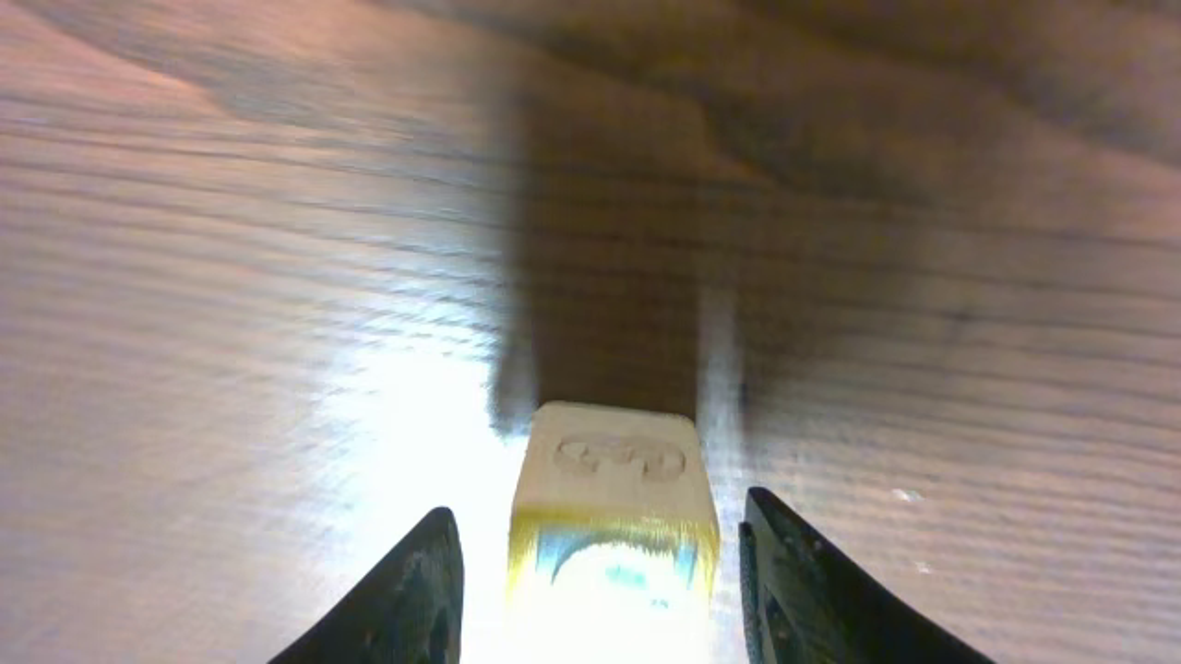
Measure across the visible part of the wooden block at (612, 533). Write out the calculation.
Actual span ≈ 2.9 cm
Edges: (512, 533), (716, 533)
Span in the image = 716 - 512 = 204 px
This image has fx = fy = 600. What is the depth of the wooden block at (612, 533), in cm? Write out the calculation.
Distance from the camera = focal length * actual span / span in the image = 600 * 2.9 / 204 = 8.5 cm
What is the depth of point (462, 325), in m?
0.107
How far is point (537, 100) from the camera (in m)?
0.094
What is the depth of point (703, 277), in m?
0.101
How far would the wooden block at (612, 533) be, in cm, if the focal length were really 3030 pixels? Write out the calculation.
Distance from the camera = focal length * actual span / span in the image = 3030 * 2.9 / 204 = 43.1 cm
